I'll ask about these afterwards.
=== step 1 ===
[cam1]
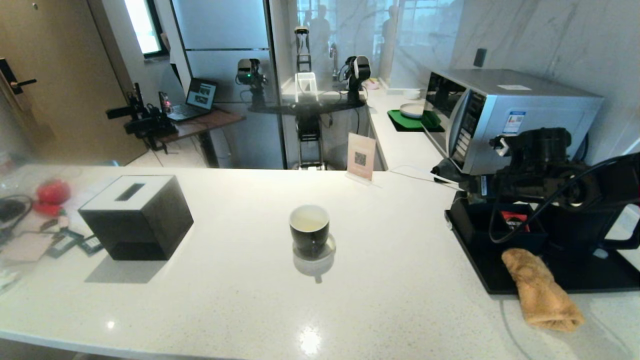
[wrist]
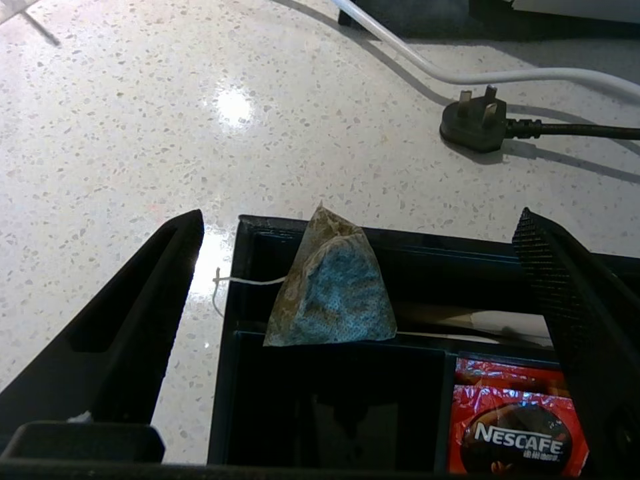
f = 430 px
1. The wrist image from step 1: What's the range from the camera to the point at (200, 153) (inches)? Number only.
10.6
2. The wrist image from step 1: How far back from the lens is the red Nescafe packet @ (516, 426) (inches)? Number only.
6.9
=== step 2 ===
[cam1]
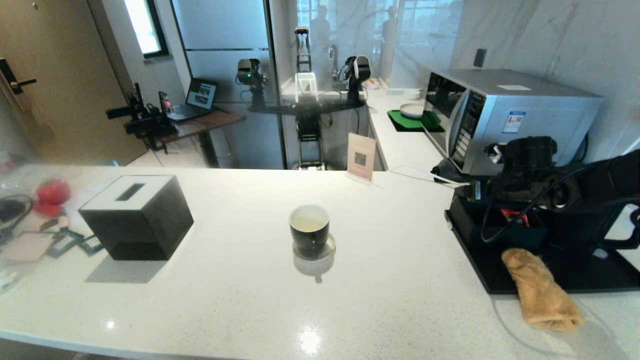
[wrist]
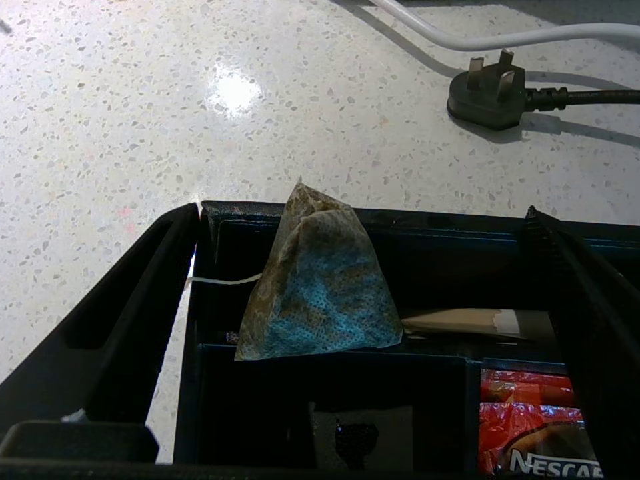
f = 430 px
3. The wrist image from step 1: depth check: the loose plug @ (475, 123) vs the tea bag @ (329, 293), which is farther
loose plug
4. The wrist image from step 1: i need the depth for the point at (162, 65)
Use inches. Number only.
11.1
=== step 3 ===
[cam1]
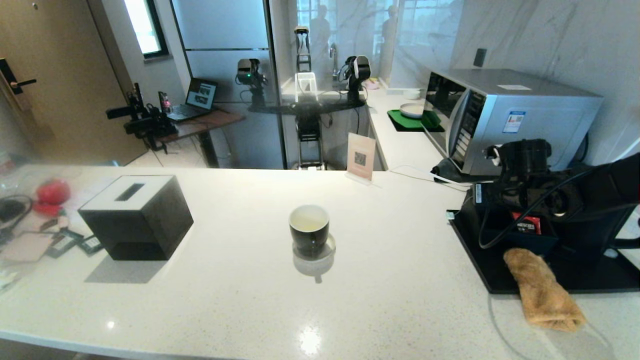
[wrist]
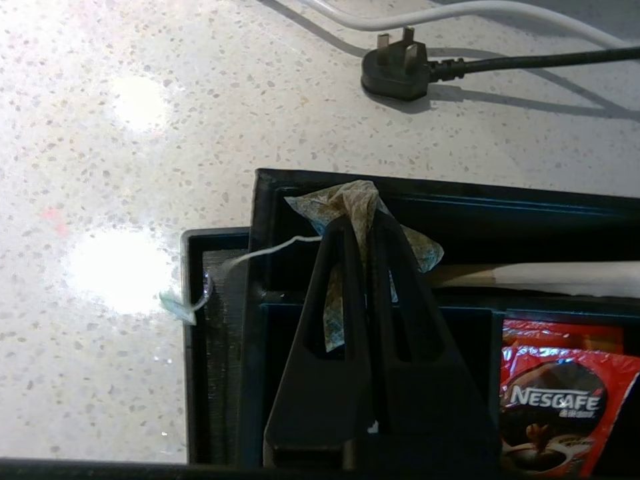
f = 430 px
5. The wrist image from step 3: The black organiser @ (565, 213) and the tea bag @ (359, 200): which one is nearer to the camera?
tea bag
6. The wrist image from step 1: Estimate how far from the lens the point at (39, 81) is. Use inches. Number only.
10.8
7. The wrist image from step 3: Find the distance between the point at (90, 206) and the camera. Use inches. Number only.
8.6
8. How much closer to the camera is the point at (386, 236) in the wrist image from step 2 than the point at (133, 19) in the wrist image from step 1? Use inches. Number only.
6.7
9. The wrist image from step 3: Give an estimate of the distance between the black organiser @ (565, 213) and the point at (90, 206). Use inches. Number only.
8.5
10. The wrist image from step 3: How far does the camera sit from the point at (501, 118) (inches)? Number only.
10.6
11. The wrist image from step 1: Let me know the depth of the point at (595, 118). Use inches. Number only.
11.4
